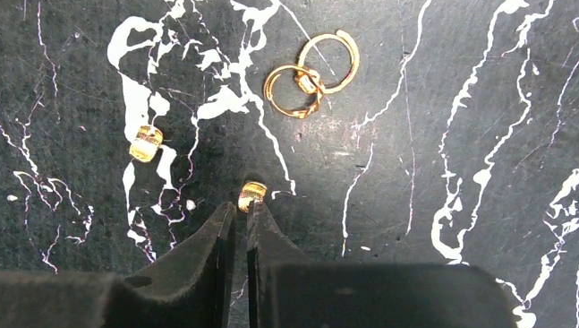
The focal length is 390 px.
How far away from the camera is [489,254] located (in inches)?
7.33

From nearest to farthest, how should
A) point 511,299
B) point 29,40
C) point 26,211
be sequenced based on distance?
point 29,40
point 26,211
point 511,299

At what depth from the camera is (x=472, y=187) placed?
171mm

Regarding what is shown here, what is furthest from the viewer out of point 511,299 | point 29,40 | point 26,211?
point 511,299

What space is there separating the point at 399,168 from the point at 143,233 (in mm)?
111

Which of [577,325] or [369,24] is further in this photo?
[577,325]

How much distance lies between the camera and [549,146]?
0.168 m

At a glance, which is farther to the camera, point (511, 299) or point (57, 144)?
point (511, 299)

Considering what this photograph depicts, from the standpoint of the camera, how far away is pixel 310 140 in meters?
0.154

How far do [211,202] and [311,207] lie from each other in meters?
0.042

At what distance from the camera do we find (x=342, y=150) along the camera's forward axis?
6.19 inches

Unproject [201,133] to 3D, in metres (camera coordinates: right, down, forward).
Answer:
(-0.034, -0.012, 0.148)

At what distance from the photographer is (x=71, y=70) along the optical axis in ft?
0.437

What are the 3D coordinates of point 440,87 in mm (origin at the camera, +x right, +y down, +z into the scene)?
(57, -29, 152)

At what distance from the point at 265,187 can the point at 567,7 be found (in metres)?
0.129

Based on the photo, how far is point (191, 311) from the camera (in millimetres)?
61

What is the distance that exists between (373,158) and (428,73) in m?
0.038

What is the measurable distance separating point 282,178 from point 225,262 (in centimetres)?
5.2

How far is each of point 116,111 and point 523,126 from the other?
0.526ft

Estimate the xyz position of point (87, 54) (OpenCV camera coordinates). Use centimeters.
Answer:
(-7.2, -3.9, 13.2)

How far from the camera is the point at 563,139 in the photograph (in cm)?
16.7

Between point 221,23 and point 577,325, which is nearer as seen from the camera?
point 221,23

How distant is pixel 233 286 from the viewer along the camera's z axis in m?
0.177
